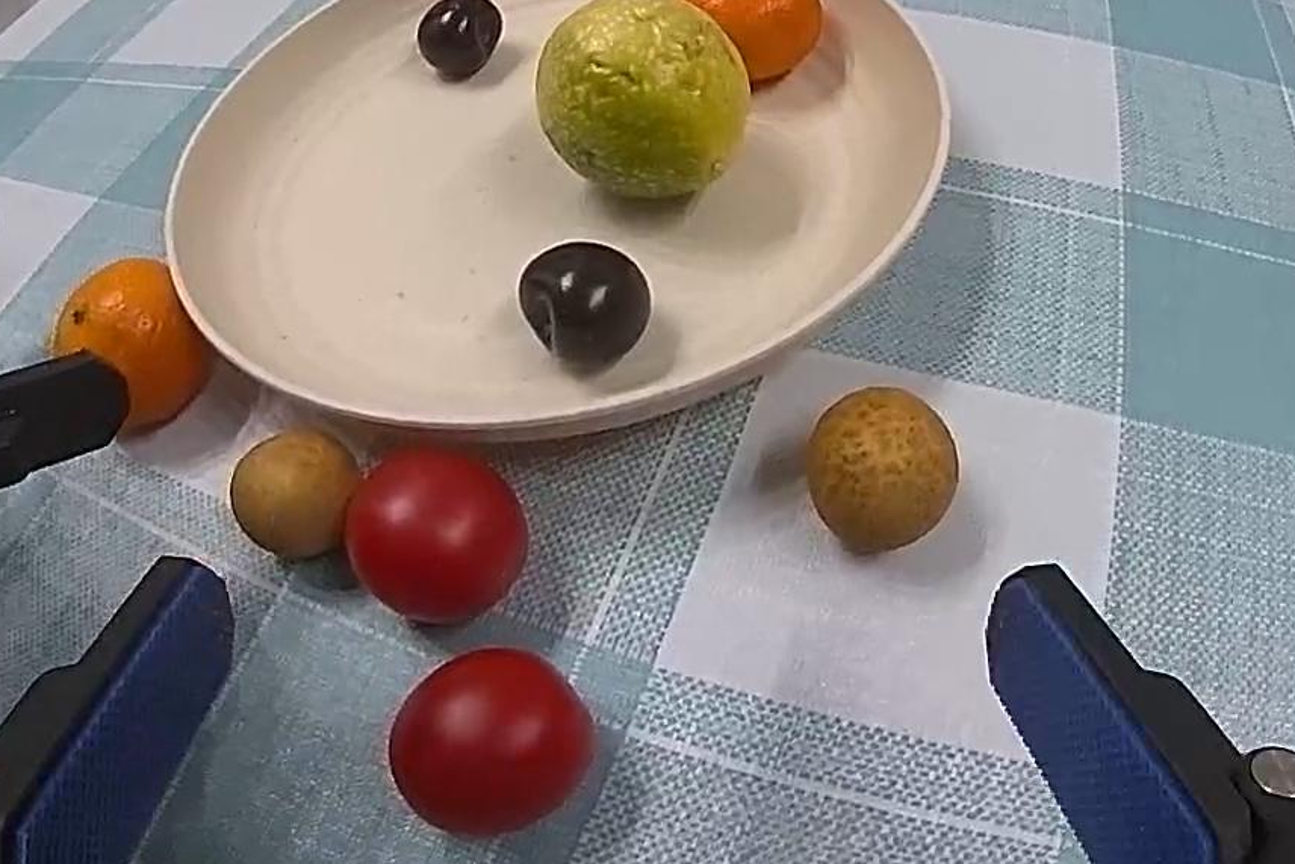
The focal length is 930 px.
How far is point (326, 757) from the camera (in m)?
0.147
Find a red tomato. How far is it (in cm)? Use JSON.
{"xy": [492, 737], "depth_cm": 12.4}
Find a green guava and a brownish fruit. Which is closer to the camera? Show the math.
Green guava: pixel (643, 88), depth ≈ 19.1 cm
Brownish fruit: pixel (879, 450), depth ≈ 14.5 cm
Comparison: 14.5 < 19.1
Closer: brownish fruit
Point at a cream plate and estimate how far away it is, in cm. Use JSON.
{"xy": [357, 211], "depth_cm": 23.8}
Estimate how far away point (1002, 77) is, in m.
0.244
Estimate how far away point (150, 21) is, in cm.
36.1
